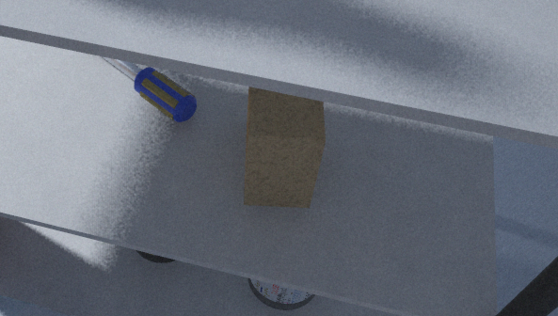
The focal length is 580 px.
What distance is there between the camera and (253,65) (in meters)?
0.210

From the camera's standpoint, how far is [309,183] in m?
0.346

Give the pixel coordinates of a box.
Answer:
[282,149]

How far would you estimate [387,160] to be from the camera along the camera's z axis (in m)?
0.397

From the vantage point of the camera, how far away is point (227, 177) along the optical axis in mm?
378

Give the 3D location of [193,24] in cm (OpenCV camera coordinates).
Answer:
(-3.3, -5.2, 22.0)

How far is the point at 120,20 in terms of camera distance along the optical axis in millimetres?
218

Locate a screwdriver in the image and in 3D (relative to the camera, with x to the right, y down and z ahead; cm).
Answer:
(159, 90), at (-8.2, -4.6, 38.9)

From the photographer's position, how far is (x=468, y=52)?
22.2 cm

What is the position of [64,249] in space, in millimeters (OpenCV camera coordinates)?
(-195, 84, 515)

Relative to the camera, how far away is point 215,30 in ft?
0.718

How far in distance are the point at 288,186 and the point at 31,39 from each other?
17.9cm

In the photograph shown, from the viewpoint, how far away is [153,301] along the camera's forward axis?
19.50 inches
